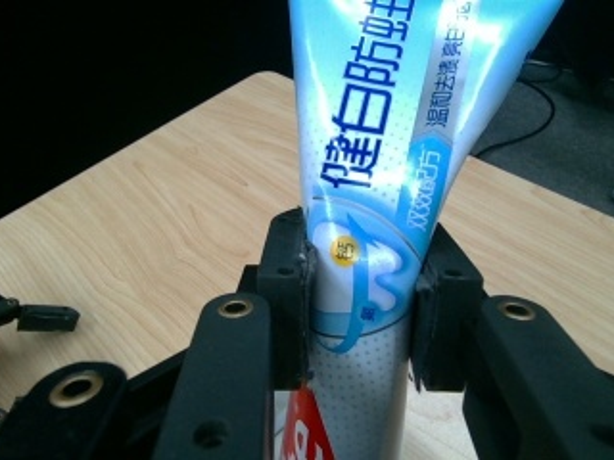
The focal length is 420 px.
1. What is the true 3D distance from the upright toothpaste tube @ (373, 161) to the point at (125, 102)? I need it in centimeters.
82 cm
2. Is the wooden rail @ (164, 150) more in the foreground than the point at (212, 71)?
I can't see the wooden rail here.
